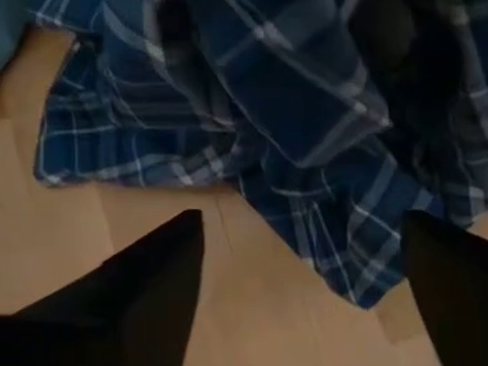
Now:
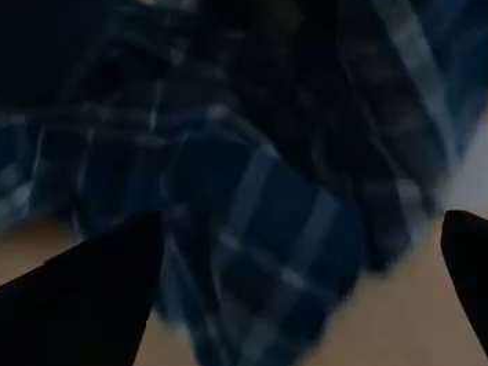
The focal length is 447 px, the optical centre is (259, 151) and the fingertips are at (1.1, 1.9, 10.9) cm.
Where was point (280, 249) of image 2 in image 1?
[393, 219]
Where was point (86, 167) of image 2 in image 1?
[267, 155]
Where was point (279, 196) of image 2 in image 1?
[392, 191]
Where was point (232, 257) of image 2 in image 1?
[363, 221]
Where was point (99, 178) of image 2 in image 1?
[273, 163]
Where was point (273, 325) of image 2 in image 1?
[383, 262]
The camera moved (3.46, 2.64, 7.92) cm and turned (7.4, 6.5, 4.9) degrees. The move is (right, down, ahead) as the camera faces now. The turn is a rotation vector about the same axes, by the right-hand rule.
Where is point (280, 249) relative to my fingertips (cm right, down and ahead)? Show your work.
Same point in image 1: (393, 219)
Lens distortion: small
Without the rotation = (393, 219) rotated by (-7.4, -6.5, -4.9) degrees = (350, 267)
Disparity in x = 350 - 280 = 70 px
Pixels from centre = 350 - 259 = 91 px
Depth = (focal length · move right - pixels from centre · move ahead) / disparity = (447 · 3.46 - 91 · 7.92) / 70 = (1546.62 - 720.72) / 70 = 825.9 / 70 = 11.8 cm
Right of the camera = (x - centre x) · depth / focal length = (280 - 259) · 11.8 / 447 = 0.6 cm
Down from the camera = (y - centre y) · depth / focal length = (249 - 151) · 11.8 / 447 = 2.6 cm
Offset = (right, down, depth) - fingertips = (0.6, 2.6, 11.8) - (1.1, 1.9, 10.9) = (-0.5, 0.7, 0.9) cm
Is that point where the fingertips would close? maybe
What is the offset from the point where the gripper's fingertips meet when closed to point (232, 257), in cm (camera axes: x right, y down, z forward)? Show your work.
Same point in image 1: (363, 221)
Lens distortion: small
Without the rotation = (363, 221) rotated by (-7.4, -6.5, -4.9) degrees = (321, 272)
Disparity in x = 321 - 232 = 89 px
Pixels from centre = 321 - 259 = 62 px
Depth = (focal length · move right - pixels from centre · move ahead) / disparity = (447 · 3.46 - 62 · 7.92) / 89 = (1546.62 - 491.04) / 89 = 1055.58 / 89 = 11.9 cm
Right of the camera = (x - centre x) · depth / focal length = (232 - 259) · 11.9 / 447 = -0.7 cm
Down from the camera = (y - centre y) · depth / focal length = (257 - 151) · 11.9 / 447 = 2.8 cm
Offset = (right, down, depth) - fingertips = (-0.7, 2.8, 11.9) - (1.1, 1.9, 10.9) = (-1.8, 0.9, 1.0) cm
Is that point where the fingertips would close? maybe
